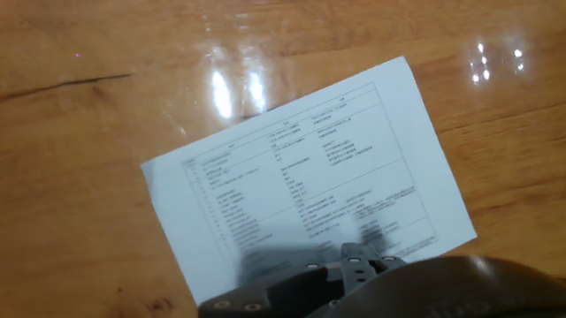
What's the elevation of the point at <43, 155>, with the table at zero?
Its height is 0.0 cm.

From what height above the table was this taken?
The camera is at 41.2 cm.

